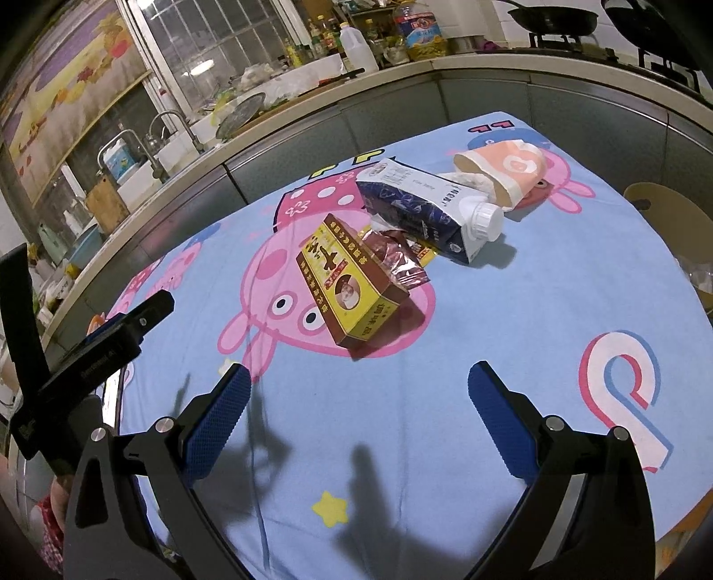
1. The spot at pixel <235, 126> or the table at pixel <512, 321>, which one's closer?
the table at pixel <512, 321>
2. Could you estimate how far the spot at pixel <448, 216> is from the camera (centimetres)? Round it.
19cm
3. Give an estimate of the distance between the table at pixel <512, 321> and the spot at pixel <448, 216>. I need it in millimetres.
90mm
